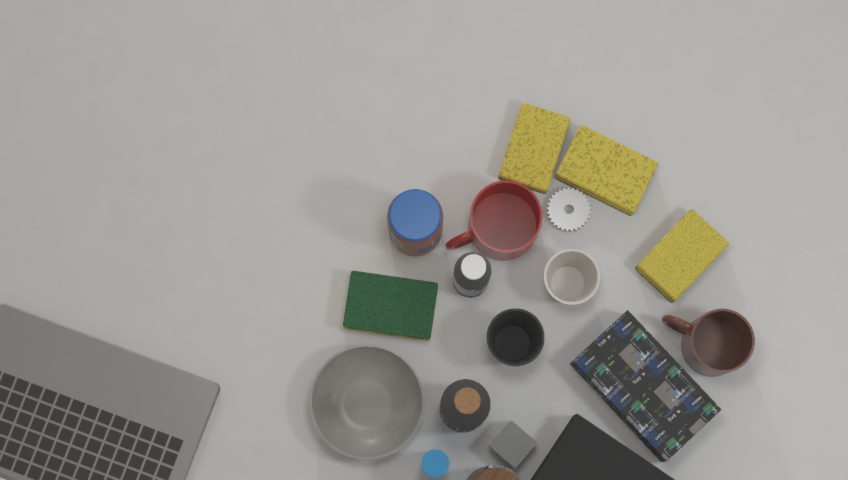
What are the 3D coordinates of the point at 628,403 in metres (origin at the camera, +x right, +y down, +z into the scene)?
(0.253, 0.202, 2.319)

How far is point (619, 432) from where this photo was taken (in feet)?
7.781

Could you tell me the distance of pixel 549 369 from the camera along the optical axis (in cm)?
238.2

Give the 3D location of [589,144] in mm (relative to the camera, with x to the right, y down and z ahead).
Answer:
(211, -122, 2383)

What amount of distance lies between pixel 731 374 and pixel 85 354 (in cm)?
82.0

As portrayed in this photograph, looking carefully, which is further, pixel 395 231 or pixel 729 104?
pixel 729 104

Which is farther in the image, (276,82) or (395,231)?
(276,82)

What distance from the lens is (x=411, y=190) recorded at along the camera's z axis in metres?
2.269

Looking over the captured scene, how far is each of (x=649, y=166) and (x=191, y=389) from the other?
2.117ft

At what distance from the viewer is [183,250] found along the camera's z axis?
2.401 metres

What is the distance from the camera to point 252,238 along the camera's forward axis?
2403 millimetres

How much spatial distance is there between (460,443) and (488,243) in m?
0.257

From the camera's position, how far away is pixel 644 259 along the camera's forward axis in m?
2.363

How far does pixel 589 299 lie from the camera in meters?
2.394

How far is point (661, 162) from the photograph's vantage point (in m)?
2.417

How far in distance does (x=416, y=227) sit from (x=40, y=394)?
0.529 m
